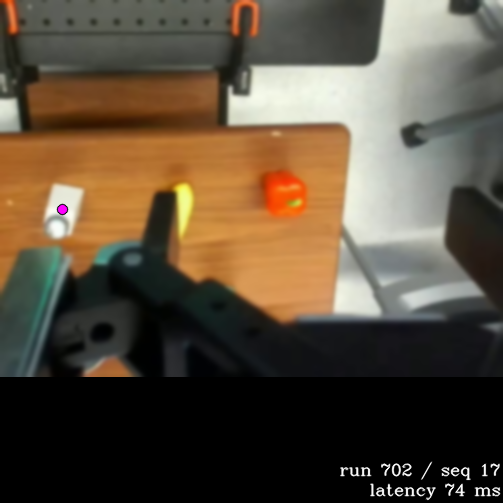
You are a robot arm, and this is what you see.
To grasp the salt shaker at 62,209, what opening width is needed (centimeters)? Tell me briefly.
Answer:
I'd estimate 3.5 cm.
